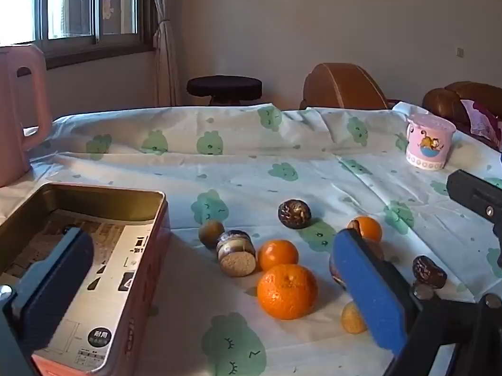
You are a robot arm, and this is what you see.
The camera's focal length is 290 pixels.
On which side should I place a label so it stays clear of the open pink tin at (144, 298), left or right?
right

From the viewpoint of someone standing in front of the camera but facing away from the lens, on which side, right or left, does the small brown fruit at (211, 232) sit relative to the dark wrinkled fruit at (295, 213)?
left

